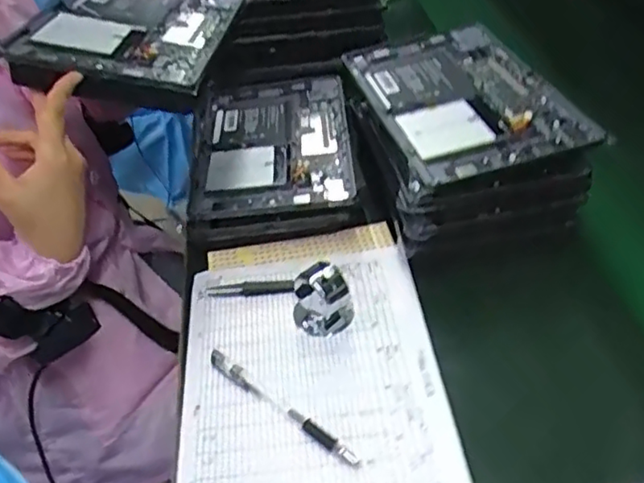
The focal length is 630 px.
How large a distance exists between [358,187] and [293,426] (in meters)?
0.253

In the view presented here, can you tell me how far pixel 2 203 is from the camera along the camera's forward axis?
50.6 cm

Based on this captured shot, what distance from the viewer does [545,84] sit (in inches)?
24.94

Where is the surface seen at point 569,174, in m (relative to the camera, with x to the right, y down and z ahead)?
(0.218, -0.059, 0.566)

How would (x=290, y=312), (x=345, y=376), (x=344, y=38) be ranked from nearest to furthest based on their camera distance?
1. (x=345, y=376)
2. (x=290, y=312)
3. (x=344, y=38)

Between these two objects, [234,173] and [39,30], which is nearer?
[39,30]

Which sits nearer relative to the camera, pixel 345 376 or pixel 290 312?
pixel 345 376

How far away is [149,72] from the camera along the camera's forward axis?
529 millimetres

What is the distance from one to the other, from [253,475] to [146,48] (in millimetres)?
370

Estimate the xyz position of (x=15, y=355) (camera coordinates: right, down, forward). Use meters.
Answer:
(-0.281, 0.105, 0.570)

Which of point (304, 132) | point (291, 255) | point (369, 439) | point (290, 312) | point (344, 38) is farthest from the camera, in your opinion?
point (344, 38)

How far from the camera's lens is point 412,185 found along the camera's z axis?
1.795 ft

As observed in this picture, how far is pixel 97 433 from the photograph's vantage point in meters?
0.716

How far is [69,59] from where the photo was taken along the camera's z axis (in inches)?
21.45

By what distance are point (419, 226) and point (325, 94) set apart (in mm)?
267

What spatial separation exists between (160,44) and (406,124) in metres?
0.240

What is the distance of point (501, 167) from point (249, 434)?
309mm

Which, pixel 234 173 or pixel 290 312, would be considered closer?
pixel 290 312

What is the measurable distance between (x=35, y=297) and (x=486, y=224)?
0.407 m

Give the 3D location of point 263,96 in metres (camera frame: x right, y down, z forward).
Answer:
(-0.072, -0.179, 0.779)

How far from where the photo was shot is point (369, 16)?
934 millimetres

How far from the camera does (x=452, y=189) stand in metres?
0.558

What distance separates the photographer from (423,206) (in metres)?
0.566
